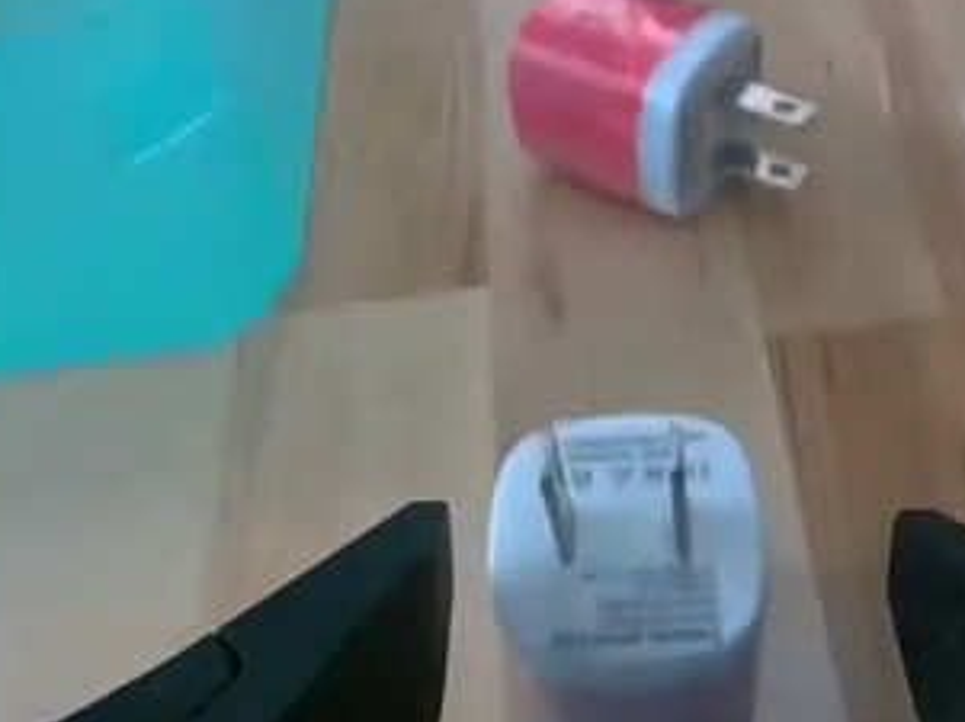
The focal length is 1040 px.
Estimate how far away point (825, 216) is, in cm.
18.4
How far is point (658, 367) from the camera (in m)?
0.170
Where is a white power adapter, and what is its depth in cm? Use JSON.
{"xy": [623, 547], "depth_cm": 11.4}
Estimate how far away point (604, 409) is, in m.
0.167
